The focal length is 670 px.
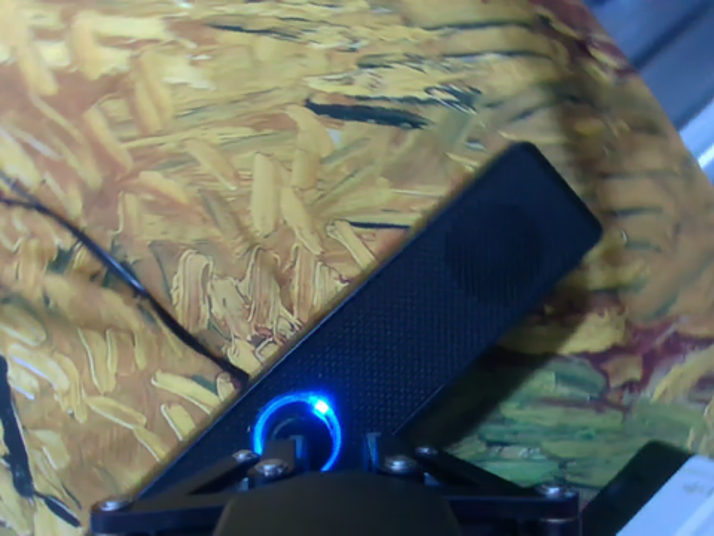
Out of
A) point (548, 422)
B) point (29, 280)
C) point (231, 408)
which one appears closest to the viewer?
point (231, 408)

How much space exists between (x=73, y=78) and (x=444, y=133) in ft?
0.593

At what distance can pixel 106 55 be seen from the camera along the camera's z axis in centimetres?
32.0

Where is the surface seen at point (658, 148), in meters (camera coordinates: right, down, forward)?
(0.155, -0.062, 0.349)

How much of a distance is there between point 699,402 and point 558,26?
0.674ft

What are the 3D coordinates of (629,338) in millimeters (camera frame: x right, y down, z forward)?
(138, 36, 344)

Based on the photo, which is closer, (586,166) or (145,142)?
(145,142)

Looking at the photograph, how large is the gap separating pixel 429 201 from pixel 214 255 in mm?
109

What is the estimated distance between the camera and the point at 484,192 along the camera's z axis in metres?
0.281

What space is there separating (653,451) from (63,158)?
0.320 m

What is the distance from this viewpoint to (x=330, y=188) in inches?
13.03

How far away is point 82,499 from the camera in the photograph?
1.028 ft

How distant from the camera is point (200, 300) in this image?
12.74 inches

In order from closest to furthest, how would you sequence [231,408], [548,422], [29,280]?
1. [231,408]
2. [29,280]
3. [548,422]

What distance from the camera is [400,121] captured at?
333mm

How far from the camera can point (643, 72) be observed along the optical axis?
0.351m

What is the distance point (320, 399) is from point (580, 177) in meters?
0.176

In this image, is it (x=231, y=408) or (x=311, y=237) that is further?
(x=311, y=237)

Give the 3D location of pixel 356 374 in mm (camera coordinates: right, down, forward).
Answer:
(0, 44, 276)

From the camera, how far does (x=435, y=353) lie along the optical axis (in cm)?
28.1

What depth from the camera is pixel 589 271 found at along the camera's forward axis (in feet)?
1.117

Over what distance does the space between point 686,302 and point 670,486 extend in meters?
0.096

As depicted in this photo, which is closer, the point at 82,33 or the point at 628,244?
the point at 82,33
